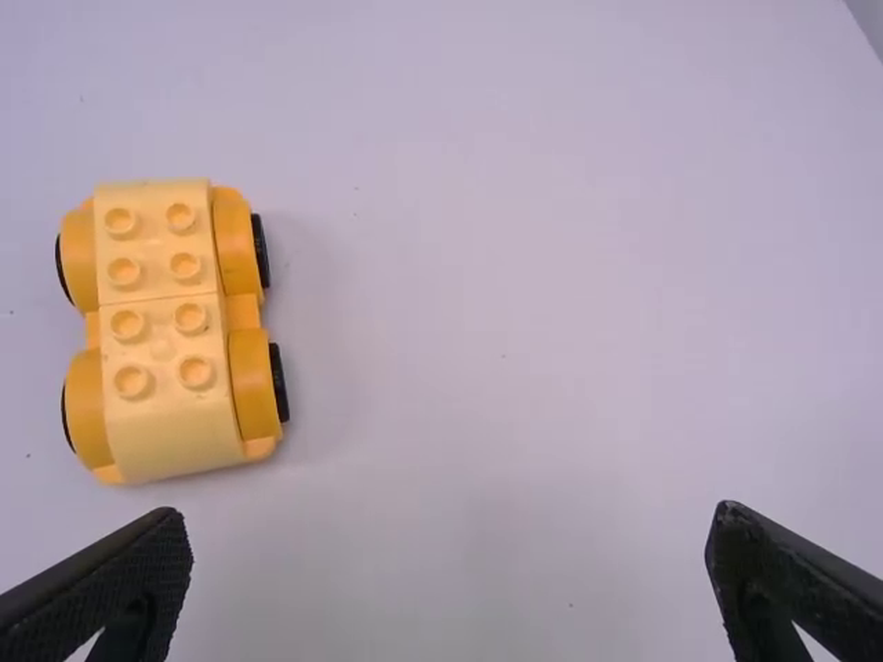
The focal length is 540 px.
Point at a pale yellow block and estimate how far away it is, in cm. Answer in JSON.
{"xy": [170, 414], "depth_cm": 14.6}
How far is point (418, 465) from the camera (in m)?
0.194
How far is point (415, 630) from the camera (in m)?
0.177
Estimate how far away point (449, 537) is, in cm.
18.8
